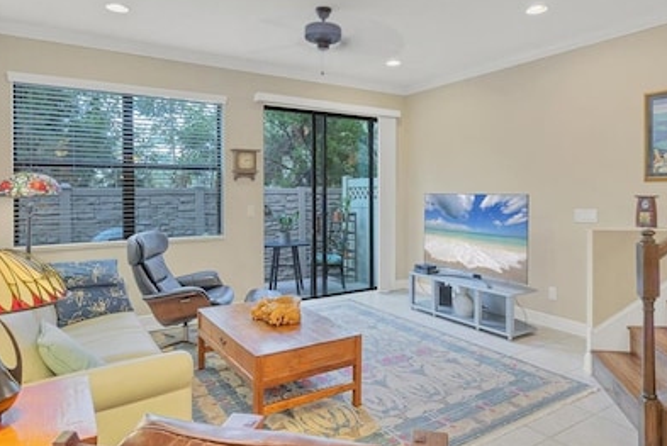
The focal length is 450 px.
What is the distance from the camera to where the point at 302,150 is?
5.60 m

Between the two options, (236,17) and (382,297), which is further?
(382,297)

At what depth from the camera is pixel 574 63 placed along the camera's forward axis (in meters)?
4.08

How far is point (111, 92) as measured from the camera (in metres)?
4.34

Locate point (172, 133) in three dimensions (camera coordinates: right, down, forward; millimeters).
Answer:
(-1646, -938, 4673)

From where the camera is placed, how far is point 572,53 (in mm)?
4085

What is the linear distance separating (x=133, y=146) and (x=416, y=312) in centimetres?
344

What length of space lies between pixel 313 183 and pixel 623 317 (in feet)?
11.9

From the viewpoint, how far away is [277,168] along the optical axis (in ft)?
17.9

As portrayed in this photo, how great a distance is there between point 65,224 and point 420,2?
3661 millimetres

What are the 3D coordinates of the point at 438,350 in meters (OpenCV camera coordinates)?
(0.91, 1.08, 3.84)

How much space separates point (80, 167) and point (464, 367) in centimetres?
381

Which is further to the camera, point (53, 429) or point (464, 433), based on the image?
point (464, 433)

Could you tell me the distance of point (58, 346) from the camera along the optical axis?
1983mm

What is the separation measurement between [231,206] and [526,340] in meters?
3.24

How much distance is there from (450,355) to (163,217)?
10.1 feet

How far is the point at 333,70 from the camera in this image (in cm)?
525

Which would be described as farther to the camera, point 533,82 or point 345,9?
point 533,82

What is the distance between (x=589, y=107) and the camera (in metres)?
3.99

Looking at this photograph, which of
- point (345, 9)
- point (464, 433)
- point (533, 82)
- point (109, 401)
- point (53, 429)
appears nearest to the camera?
point (53, 429)

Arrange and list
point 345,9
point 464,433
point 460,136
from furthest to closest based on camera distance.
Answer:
point 460,136
point 345,9
point 464,433

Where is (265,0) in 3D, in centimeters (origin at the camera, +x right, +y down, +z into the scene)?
(-50, -166, 329)

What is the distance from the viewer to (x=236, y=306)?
3.53 meters
